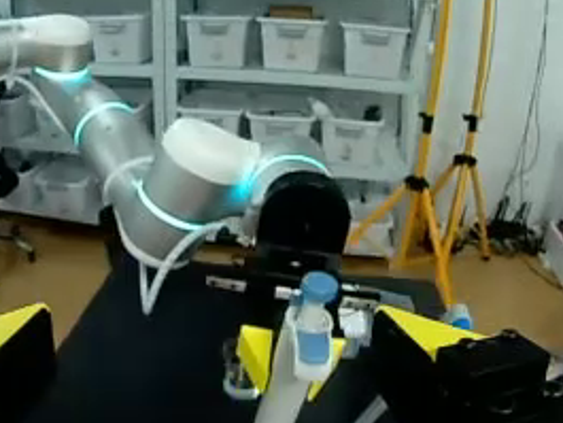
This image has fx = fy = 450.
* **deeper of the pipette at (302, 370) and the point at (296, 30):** The point at (296, 30).
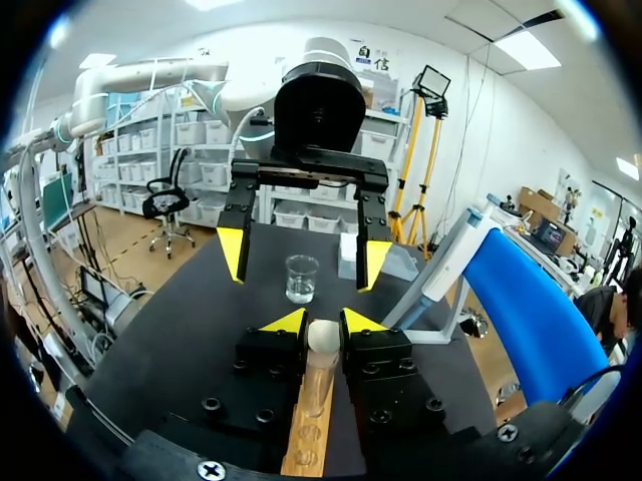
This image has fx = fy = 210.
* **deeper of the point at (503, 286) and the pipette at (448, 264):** The pipette at (448, 264).
